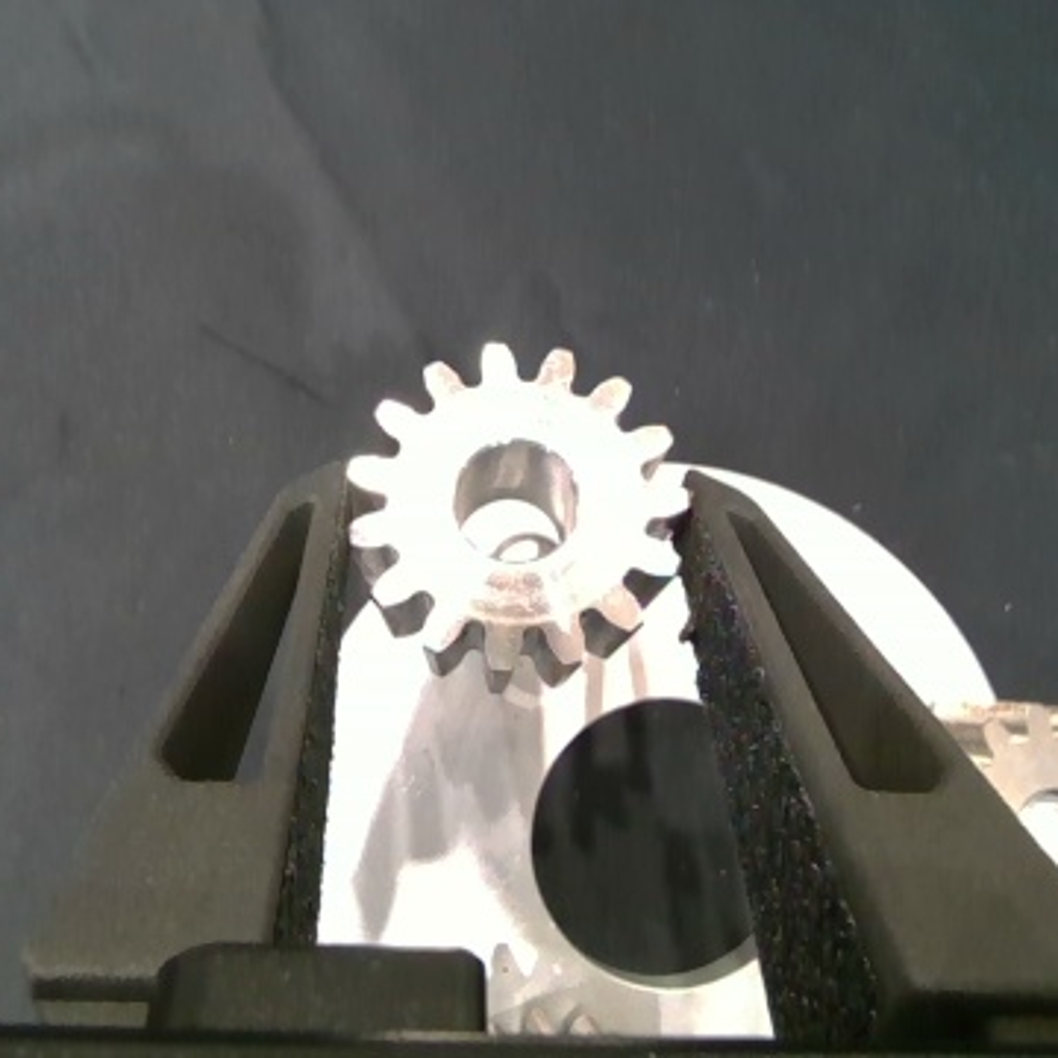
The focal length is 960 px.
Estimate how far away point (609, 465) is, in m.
0.11
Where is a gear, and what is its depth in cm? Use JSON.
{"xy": [501, 583], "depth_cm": 10.8}
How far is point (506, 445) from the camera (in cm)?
11.1
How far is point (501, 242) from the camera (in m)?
0.20
